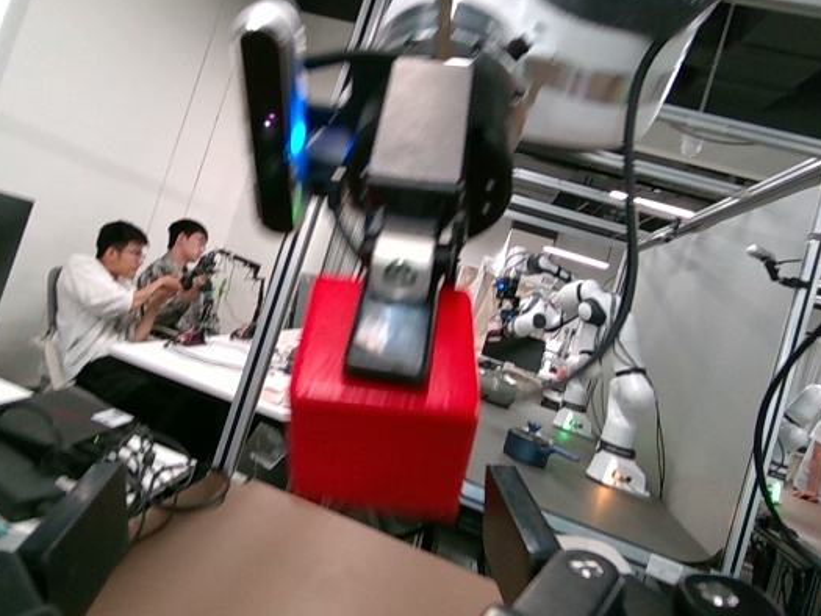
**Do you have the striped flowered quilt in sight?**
No.

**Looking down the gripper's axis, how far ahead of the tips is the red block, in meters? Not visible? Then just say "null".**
0.045 metres.

